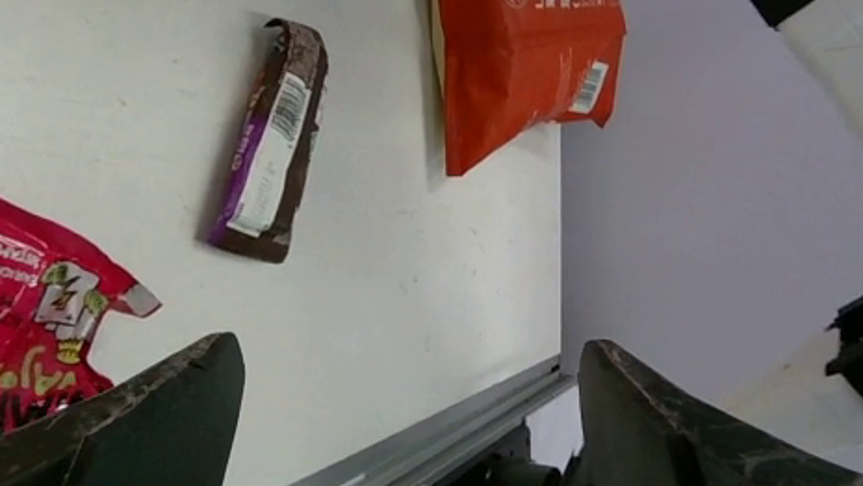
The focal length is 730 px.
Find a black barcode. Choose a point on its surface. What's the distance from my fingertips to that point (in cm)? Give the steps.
Where the fingertips would meet: at (407, 352), depth ≈ 14.9 cm
Black barcode: at (288, 110), depth ≈ 36.7 cm
Forward = object depth - fingertip depth = 36.7 - 14.9 = 21.8 cm
Right of the fingertips ≈ -6.7 cm
Down from the fingertips ≈ -9.7 cm
Total distance = √(forward² + right² + down²) = √(21.8² + (-6.7)² + (-9.7)²) = 24.8 cm
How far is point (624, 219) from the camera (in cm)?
85.0
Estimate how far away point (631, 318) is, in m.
0.857
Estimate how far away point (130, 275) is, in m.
0.288
